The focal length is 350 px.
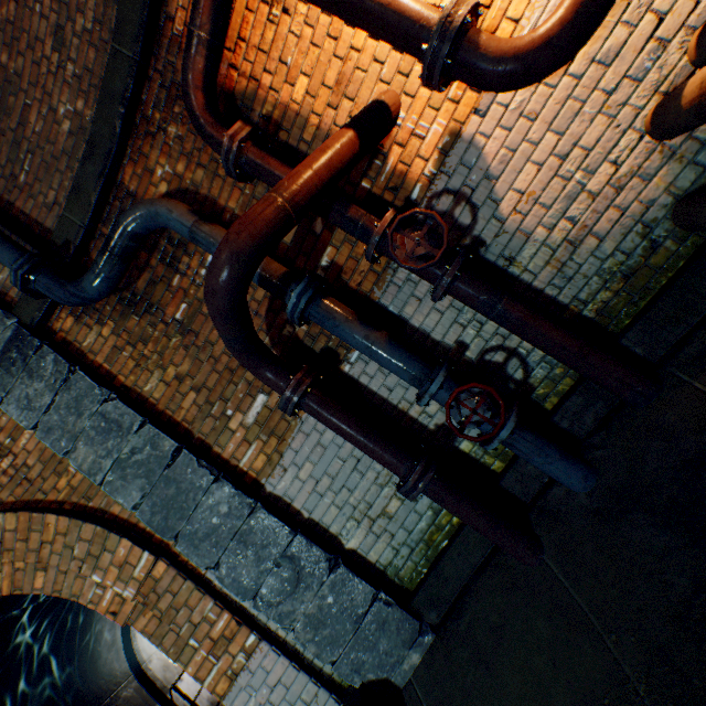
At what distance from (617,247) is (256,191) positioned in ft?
8.25

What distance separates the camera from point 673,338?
82.7 inches

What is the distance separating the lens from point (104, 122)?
9.45 feet

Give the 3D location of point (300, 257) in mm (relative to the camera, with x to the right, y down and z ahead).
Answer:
(-411, -748, 2768)

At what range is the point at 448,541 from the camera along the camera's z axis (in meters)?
2.72

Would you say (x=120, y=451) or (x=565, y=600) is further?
(x=120, y=451)

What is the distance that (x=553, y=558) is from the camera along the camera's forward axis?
218cm

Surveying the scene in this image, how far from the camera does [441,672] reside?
7.88ft

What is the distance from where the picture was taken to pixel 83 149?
10.2 ft

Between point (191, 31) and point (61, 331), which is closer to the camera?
point (191, 31)

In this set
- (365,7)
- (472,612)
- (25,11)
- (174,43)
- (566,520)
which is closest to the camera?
(365,7)

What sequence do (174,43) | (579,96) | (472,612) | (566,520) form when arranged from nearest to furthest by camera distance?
1. (579,96)
2. (566,520)
3. (472,612)
4. (174,43)

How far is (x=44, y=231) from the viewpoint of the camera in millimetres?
3270

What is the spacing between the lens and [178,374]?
3.09 m

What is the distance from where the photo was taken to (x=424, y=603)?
8.74ft

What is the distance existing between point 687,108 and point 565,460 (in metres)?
1.85

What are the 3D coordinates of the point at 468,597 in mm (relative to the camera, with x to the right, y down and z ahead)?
(818, 1735, 2506)

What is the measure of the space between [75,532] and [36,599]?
4677mm

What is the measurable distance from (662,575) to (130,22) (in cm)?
480

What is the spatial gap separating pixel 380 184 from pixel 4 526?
4.07 m

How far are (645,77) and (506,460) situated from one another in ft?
7.89

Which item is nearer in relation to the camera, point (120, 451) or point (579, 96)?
point (579, 96)

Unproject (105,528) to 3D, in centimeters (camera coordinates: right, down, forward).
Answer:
(-203, 144, 289)
